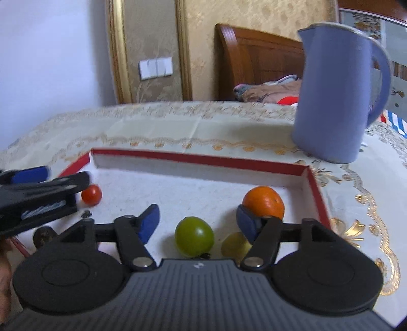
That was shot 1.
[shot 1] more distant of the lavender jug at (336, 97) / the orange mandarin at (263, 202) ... the lavender jug
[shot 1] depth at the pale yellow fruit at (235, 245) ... 0.140 m
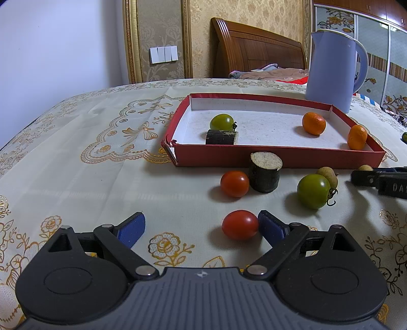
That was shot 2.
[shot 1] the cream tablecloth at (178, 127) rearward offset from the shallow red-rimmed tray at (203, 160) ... 0.169 m
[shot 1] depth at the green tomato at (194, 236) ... 0.136 m
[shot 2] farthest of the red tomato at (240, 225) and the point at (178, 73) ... the point at (178, 73)
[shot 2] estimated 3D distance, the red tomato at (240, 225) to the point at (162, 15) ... 1.088 m
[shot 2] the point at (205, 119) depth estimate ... 0.326 m
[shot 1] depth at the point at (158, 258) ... 0.154 m
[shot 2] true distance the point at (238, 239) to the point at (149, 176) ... 0.120 m
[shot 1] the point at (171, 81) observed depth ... 0.939 m
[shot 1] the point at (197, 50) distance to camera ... 0.970 m
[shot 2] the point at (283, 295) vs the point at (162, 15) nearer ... the point at (283, 295)
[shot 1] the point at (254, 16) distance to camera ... 1.046 m
